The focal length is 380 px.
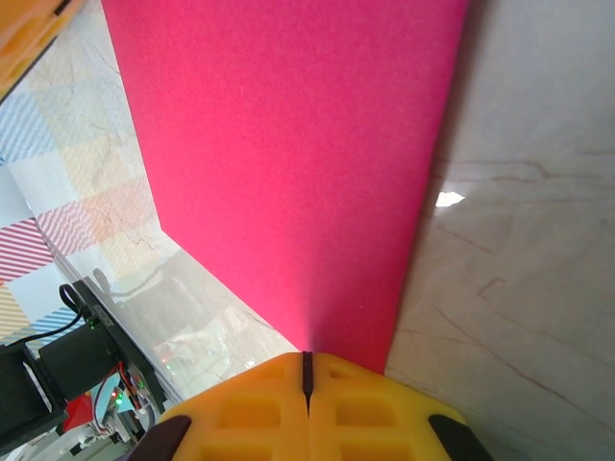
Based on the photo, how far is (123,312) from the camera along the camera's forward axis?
0.312 m

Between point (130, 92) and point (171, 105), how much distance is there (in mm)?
24

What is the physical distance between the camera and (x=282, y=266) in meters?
0.086

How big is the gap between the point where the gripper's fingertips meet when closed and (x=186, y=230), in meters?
0.059

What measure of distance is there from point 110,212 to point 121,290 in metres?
0.104

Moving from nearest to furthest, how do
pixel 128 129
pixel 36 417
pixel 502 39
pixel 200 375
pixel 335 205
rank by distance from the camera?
pixel 502 39
pixel 335 205
pixel 128 129
pixel 200 375
pixel 36 417

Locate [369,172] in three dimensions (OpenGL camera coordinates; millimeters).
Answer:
(10, 9, -55)

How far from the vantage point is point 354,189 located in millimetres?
59

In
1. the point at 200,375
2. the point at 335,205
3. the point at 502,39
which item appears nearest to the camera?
the point at 502,39

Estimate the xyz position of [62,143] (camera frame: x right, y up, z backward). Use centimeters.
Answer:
(-12.6, 4.7, -19.7)

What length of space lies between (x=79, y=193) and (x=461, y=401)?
233 millimetres

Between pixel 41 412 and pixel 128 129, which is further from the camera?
pixel 41 412

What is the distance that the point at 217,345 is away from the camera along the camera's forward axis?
0.506 feet

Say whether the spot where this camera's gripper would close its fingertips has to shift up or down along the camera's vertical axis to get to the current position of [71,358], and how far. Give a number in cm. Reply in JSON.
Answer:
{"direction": "down", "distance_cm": 8.8}

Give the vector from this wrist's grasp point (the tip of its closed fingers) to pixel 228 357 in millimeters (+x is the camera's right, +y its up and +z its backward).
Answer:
(-31, -15, -58)

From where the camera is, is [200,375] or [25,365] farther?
[25,365]

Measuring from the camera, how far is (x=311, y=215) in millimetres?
70

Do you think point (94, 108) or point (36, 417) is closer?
point (94, 108)

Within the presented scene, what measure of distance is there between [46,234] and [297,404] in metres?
0.584

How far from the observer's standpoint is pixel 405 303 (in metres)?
0.063

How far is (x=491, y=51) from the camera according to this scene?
3.8 cm

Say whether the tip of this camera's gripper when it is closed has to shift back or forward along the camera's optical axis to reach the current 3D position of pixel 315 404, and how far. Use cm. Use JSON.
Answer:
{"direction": "back", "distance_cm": 2.7}

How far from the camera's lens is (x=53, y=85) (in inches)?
6.36

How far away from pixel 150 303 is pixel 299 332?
0.148 meters

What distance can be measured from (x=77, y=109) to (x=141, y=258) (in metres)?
0.071

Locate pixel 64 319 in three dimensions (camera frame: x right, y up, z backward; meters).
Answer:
(-0.427, -0.157, -0.671)

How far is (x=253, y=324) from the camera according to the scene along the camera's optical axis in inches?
4.57
